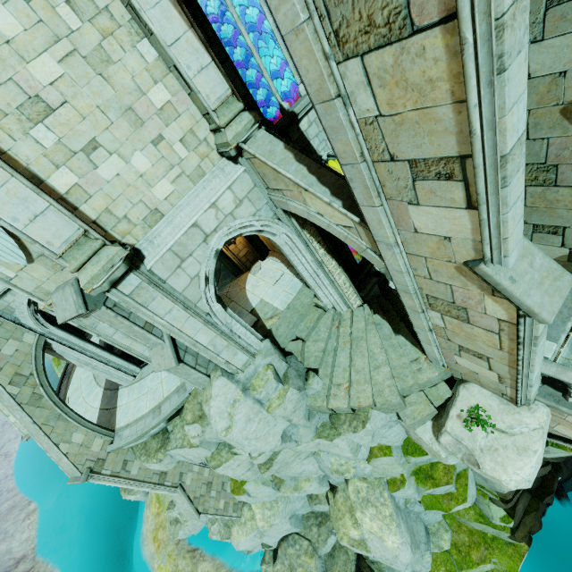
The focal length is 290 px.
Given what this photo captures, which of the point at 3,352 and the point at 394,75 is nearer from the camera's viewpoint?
the point at 394,75

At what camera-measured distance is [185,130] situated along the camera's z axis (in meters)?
6.29

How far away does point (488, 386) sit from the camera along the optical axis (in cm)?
806

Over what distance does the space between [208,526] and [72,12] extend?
28963mm

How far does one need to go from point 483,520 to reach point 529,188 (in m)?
15.0

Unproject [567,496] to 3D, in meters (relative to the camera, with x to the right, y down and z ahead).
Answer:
(14.42, 10.80, 14.67)

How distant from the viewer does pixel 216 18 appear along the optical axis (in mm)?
6602

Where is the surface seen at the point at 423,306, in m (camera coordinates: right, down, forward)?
(3.19, 0.47, 6.64)

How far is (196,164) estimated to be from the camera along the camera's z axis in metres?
6.62

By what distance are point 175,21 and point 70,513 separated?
47.3 m

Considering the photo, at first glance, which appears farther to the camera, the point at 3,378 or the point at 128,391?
the point at 128,391

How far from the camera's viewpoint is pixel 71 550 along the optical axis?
2961cm

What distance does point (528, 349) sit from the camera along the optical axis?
218 inches

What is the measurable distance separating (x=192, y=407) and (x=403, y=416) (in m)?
7.67

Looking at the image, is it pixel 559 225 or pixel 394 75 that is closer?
pixel 394 75

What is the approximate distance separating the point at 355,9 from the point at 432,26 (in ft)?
2.59

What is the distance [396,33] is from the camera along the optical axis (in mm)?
2725

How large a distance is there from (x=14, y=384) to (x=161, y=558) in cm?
2276

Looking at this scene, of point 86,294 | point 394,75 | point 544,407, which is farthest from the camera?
point 544,407

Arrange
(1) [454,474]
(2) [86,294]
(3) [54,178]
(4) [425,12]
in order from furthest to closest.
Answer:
(1) [454,474], (2) [86,294], (3) [54,178], (4) [425,12]

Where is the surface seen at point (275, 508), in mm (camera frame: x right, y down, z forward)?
(-560, 12152, 15586)

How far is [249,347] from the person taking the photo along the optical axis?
28.1 ft

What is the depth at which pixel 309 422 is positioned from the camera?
31.9 feet
